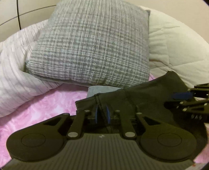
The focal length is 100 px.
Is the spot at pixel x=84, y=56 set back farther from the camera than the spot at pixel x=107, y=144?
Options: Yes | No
Yes

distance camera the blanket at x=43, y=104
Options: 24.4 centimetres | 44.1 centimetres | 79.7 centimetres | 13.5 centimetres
24.4 centimetres

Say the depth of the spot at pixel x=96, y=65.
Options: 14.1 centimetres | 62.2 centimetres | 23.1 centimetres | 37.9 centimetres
23.1 centimetres

